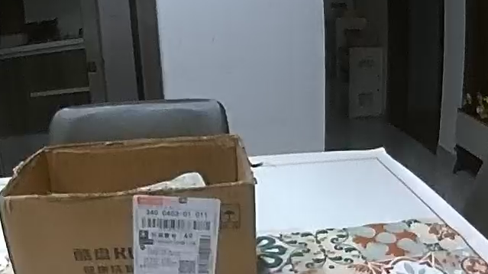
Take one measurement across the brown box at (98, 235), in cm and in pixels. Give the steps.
Actual span: about 22.5 cm
Opposite edges: (6, 240), (255, 227)
Apparent span = sqrt((255 - 6)^2 + (240 - 227)^2) = 249 px
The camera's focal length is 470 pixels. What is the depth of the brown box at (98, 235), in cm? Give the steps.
Distance from the camera = focal length * actual span / apparent span = 470 * 22.5 / 249 = 42.5 cm
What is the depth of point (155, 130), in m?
0.901
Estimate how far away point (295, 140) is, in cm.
169.5
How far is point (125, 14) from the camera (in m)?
1.637
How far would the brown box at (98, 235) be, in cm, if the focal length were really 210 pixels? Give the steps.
Distance from the camera = focal length * actual span / apparent span = 210 * 22.5 / 249 = 19.0 cm
